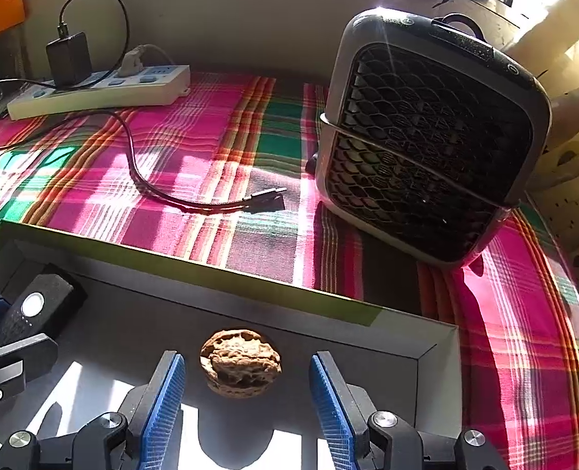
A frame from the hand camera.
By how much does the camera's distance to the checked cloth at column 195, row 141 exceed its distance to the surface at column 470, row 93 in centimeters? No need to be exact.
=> Roughly 13 centimetres
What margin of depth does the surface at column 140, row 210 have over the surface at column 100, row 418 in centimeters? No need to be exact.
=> Roughly 12 centimetres
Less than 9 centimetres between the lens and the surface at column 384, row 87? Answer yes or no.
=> No
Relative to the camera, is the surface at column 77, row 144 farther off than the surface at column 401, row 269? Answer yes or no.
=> Yes
